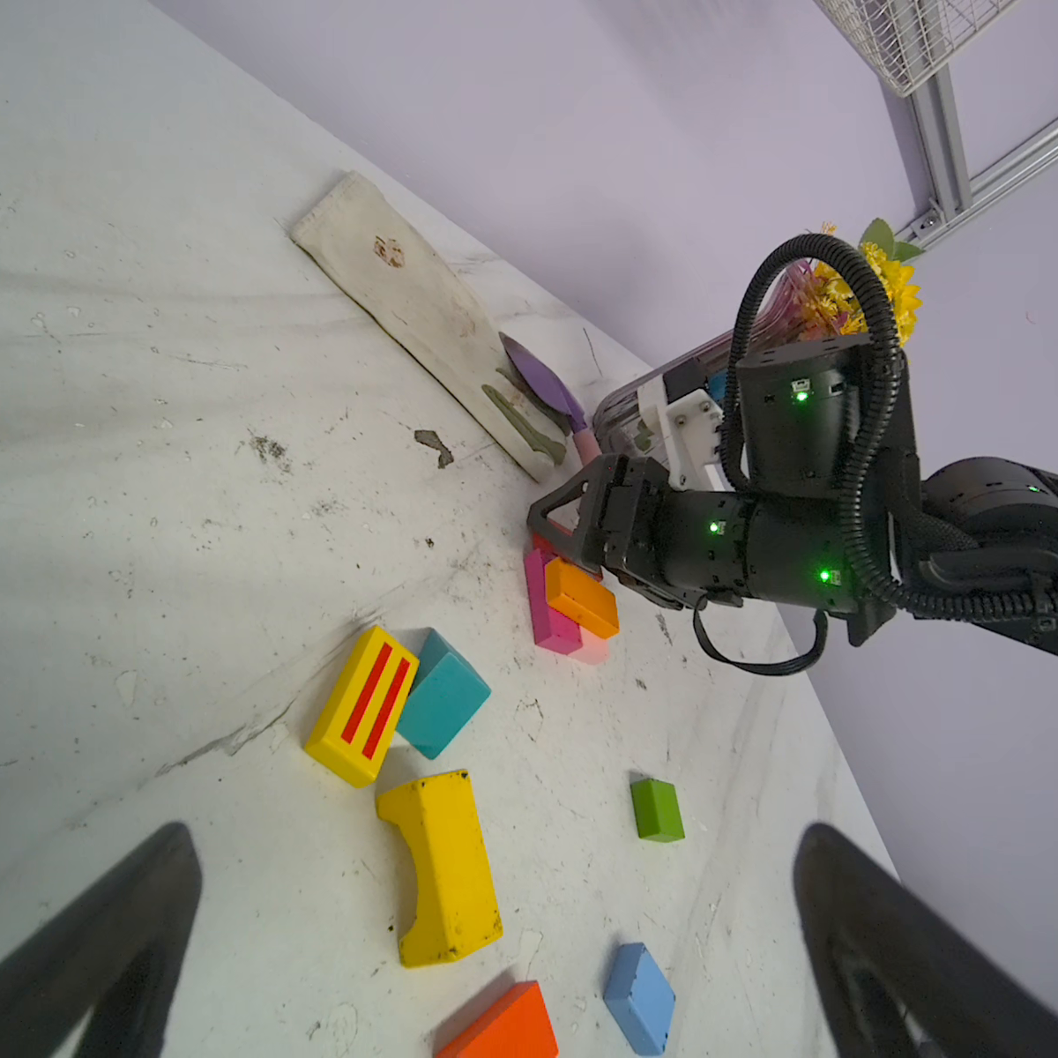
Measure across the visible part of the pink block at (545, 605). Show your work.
Real span: about 6.4 cm
Endpoints: (524, 559), (567, 654)
Span in the image = sqrt((567 - 524)^2 + (654 - 559)^2) = 104 px
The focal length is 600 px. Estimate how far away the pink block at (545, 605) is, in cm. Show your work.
Depth = focal length * real span / span in the image = 600 * 6.4 / 104 = 36.9 cm
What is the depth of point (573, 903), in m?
0.30
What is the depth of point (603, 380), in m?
0.68
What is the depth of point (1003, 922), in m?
0.73
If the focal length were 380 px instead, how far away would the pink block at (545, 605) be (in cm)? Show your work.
Depth = focal length * real span / span in the image = 380 * 6.4 / 104 = 23.4 cm
